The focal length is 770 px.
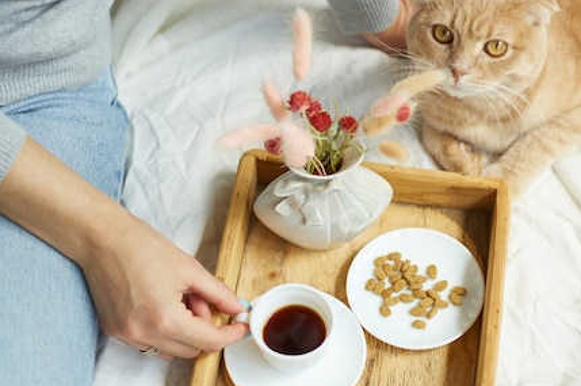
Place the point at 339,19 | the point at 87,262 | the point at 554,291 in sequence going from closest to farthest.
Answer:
the point at 87,262 < the point at 554,291 < the point at 339,19

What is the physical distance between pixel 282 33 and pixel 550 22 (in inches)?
20.9

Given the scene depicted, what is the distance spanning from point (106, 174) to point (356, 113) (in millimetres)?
505

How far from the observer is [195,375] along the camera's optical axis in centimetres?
105

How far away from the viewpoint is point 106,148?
48.0 inches

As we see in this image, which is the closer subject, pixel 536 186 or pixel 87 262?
pixel 87 262

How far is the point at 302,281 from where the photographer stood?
122 centimetres

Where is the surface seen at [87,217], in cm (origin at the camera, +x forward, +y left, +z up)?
(101, 26, -3)

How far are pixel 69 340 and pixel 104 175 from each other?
289 mm

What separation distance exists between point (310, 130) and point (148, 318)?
0.34 meters

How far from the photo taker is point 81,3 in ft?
3.63

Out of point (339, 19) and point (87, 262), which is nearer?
point (87, 262)

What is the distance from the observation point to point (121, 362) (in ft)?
3.81

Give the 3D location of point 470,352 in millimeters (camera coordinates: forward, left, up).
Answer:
(1139, -270, -239)

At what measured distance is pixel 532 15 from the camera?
49.1 inches

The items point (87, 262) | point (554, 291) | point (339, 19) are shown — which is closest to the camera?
point (87, 262)

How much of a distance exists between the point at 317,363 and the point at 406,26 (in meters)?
0.70

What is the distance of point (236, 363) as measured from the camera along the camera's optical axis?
1104 mm

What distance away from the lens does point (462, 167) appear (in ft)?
4.49

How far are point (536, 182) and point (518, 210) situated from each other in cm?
8

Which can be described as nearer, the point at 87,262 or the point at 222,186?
the point at 87,262

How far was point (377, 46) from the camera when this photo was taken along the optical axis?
61.8 inches

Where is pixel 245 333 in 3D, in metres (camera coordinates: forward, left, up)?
(1.09, 0.06, -0.20)
